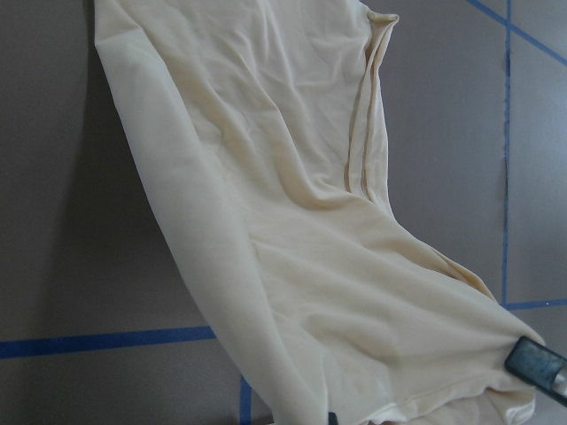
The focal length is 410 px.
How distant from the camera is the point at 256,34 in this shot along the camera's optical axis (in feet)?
1.093

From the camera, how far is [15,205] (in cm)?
24.8

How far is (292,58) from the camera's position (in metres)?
0.359

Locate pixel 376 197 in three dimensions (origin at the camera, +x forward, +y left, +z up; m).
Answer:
(0.408, -0.091, 0.017)

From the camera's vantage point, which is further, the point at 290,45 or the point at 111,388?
the point at 290,45

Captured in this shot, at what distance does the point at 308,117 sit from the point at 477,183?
11.01 inches

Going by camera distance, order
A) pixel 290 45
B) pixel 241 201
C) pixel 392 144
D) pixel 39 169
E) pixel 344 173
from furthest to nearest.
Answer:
pixel 392 144 → pixel 344 173 → pixel 290 45 → pixel 241 201 → pixel 39 169

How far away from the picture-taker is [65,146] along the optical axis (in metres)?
0.263

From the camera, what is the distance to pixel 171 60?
0.959 feet

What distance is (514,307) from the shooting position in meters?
0.567

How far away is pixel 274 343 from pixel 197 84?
0.639 ft

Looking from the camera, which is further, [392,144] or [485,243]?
[485,243]

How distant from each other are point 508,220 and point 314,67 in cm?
36.9

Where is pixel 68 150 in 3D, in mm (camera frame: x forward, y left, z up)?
(265, 138, 41)

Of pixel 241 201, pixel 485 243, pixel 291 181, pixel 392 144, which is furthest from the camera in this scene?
pixel 485 243

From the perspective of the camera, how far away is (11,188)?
0.246 meters

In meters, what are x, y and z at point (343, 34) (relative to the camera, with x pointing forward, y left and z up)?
(0.391, -0.056, 0.171)

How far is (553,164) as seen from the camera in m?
0.645

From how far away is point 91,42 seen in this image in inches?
10.75

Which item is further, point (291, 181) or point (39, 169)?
point (291, 181)

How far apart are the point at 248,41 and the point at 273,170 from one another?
10.4 cm

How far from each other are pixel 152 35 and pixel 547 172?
0.608 meters

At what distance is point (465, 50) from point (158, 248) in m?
0.452
